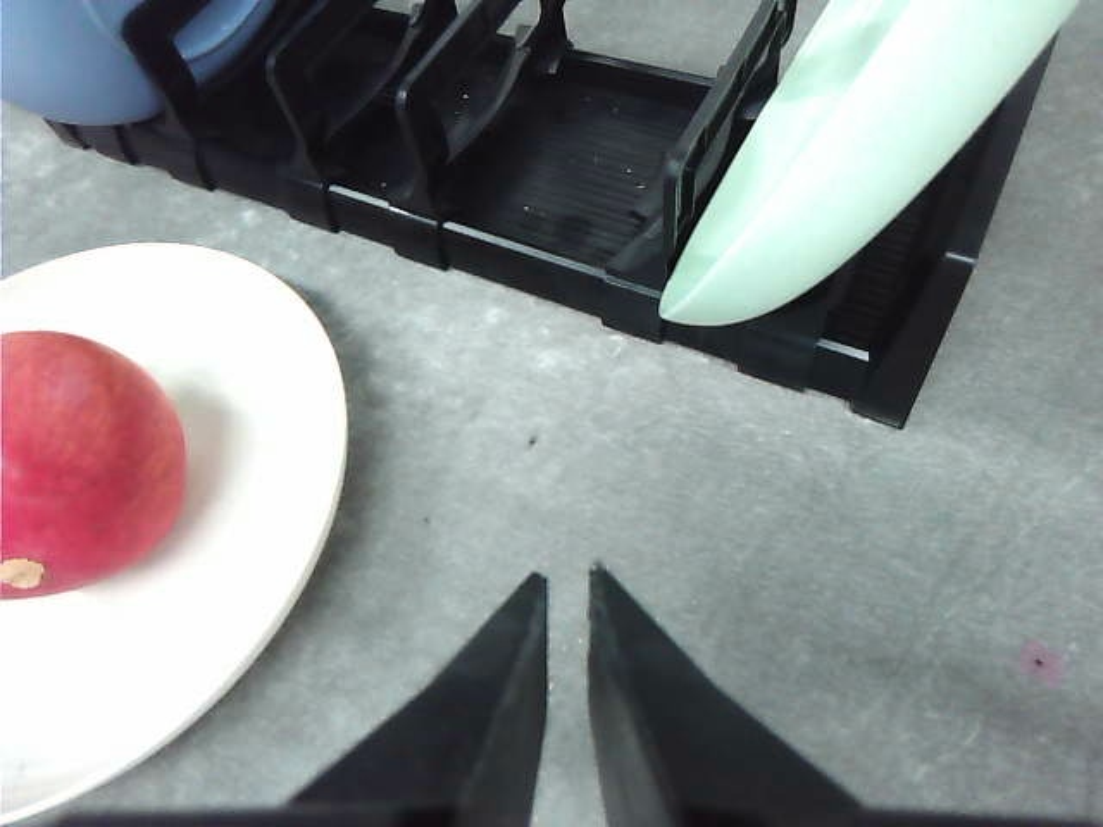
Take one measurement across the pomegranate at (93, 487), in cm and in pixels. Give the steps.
Physical size: about 7.1 cm
Endpoints: (93, 341), (93, 581)
Size in pixels = 581 - 341 = 240 px
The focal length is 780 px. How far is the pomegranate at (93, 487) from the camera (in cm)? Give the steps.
Distance = focal length * physical size / size in pixels = 780 * 7.1 / 240 = 23.1 cm
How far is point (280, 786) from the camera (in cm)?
22.1
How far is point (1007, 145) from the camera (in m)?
0.201
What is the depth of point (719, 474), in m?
0.249
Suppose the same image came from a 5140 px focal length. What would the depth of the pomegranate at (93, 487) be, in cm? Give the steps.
Distance = focal length * physical size / size in pixels = 5140 * 7.1 / 240 = 152.1 cm
